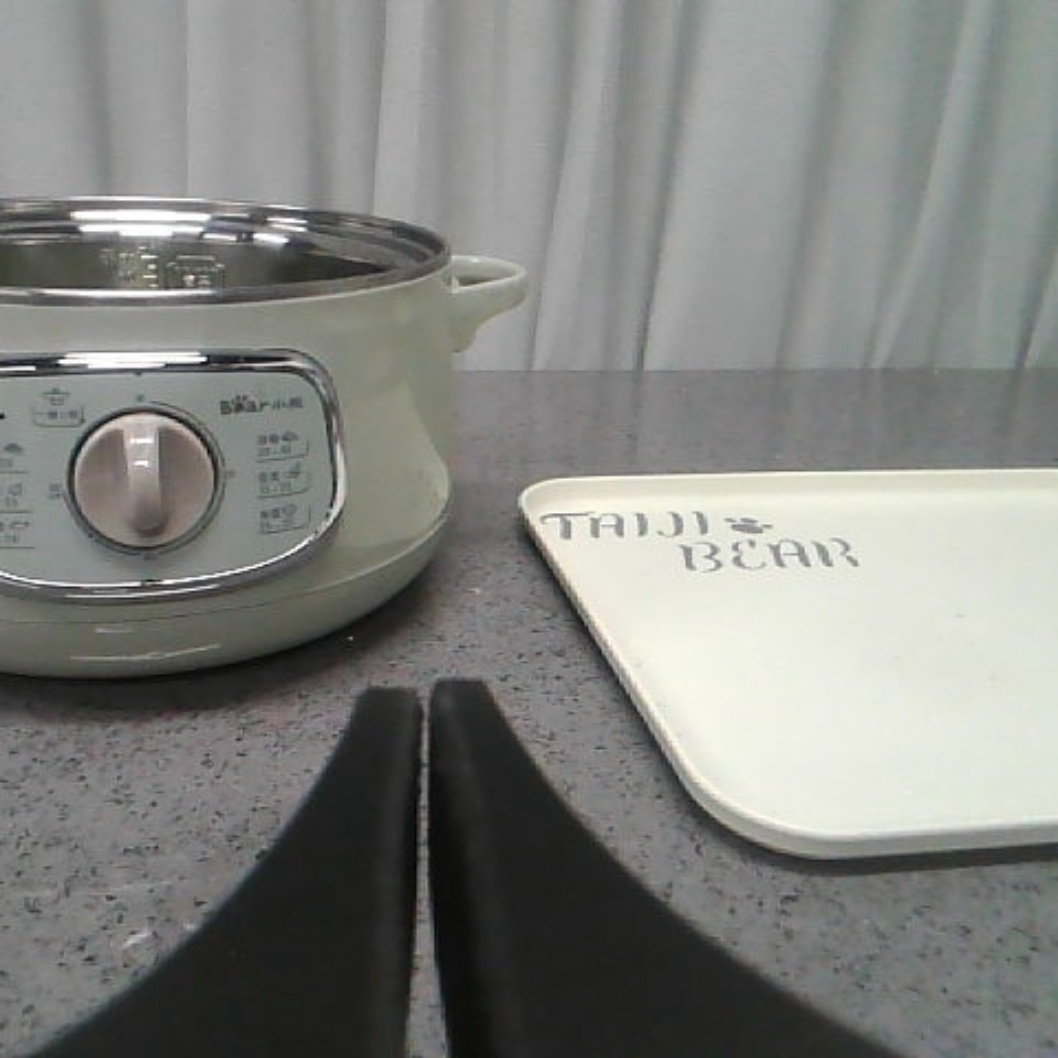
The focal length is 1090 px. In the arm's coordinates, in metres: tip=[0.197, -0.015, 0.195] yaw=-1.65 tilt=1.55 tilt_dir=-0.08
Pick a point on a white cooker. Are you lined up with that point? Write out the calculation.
White cooker: at (100, 435)
Where the gripper would land if it went straight down: below the image
Error right in the image ≈ -0.085 m
Error up in the image ≈ 0.188 m
Image right, in the arm's axes = (cos(yaw), sin(yaw)) = (cos(-1.65), sin(-1.65)) = (-0.079, -0.997)
Image up, in the arm's axes = (-sin(yaw), cos(yaw)) = (0.997, -0.079)
Move = error right × image right + error up × image up = -0.085 × (-0.079, -0.997) + 0.188 × (0.997, -0.079) = (0.194, 0.070) m
Target = tip + move = (0.197, -0.015) + (0.194, 0.070) = (0.391, 0.055) m
Distance to move = √(0.194² + 0.070²) = 0.206 m
Lined up (within 0.02 m)? 0.206 ≥ 0.02, so no
